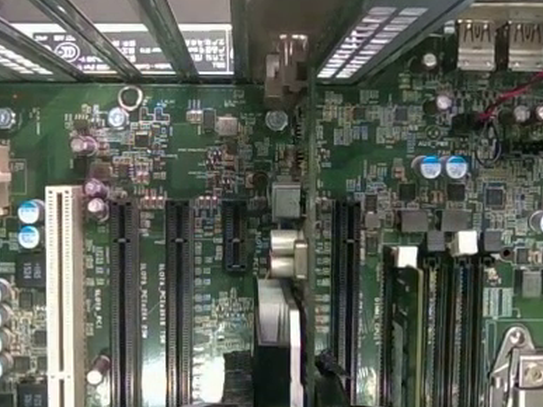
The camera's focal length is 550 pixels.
Input: Find the distance between the motherboard at pixel (199, 135) and the camera. Use millimeters.
Output: The camera is separated from the motherboard at pixel (199, 135) by 204 millimetres.
Input: In terms of depth, which comes first from the camera: the gpu at pixel (282, 374) or the point at (263, 207)?
Output: Comparing how far the gpu at pixel (282, 374) and the point at (263, 207) are from the camera, the nearer is the gpu at pixel (282, 374).
Input: Along the viewing direction, how far away is the point at (291, 390)? Use millimeters.
Output: The point at (291, 390) has a depth from the camera of 138 millimetres.
Input: The motherboard at pixel (199, 135) and the gpu at pixel (282, 374): distance? Use millimeters.
Output: The 3D distance between the motherboard at pixel (199, 135) and the gpu at pixel (282, 374) comes to 99 millimetres.
Input: please estimate depth for the point at (319, 13)
Use millimeters.
Output: The z-distance from the camera to the point at (319, 13) is 120 millimetres.
Input: Estimate how far from the lens the point at (393, 204) is. Use millimeters.
Output: The depth of the point at (393, 204) is 209 millimetres.
